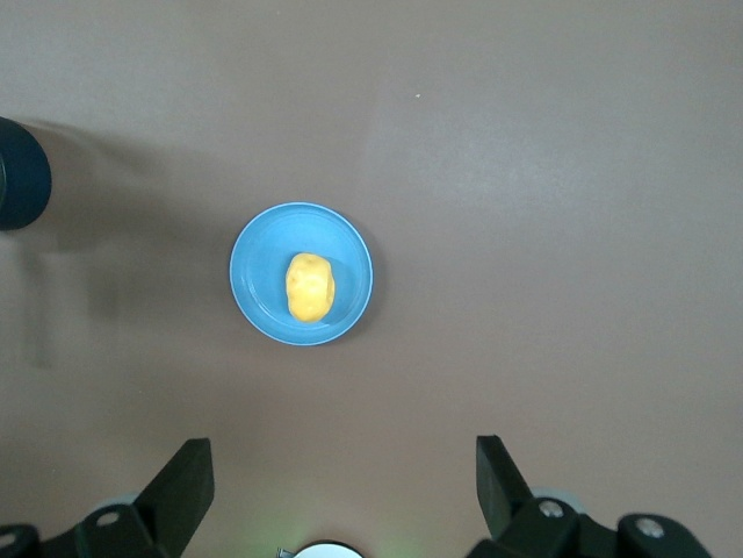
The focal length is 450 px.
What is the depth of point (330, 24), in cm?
57.4
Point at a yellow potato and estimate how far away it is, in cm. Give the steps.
Position in the image: (310, 284)
Edges: (310, 254), (310, 322)
Apparent size = 322 - 254 = 68 px
Actual size ≈ 9.0 cm
Depth = focal length × actual size / apparent size = 450 × 9.0 / 68 = 59.6 cm
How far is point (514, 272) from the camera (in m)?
0.61
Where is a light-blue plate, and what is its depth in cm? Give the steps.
Position in the image: (287, 229)
Edges: (230, 273), (372, 273)
Apparent size = 372 - 230 = 142 px
Actual size ≈ 19.7 cm
Depth = focal length × actual size / apparent size = 450 × 19.7 / 142 = 62.4 cm
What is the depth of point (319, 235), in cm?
61.9
